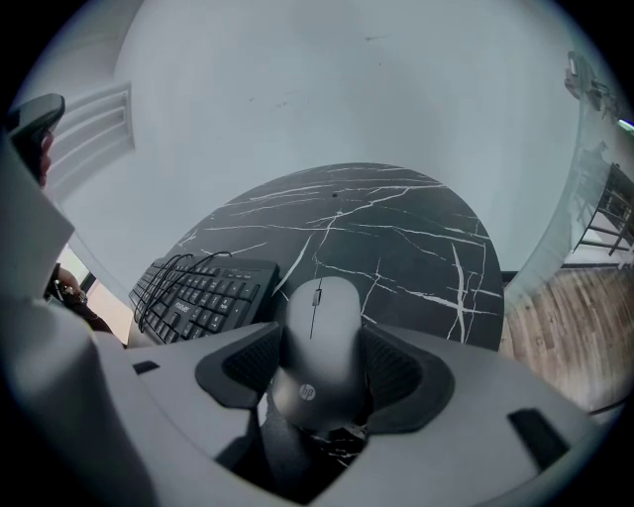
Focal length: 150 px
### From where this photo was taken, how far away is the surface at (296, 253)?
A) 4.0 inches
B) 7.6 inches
B) 7.6 inches

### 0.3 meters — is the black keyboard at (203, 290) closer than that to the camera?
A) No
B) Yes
B) Yes

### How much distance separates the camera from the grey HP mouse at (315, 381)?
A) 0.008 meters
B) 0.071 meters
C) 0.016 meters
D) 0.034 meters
B) 0.071 meters

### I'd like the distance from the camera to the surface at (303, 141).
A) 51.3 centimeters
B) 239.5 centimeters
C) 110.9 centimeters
A) 51.3 centimeters

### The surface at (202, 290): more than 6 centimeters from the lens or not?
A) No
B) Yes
B) Yes

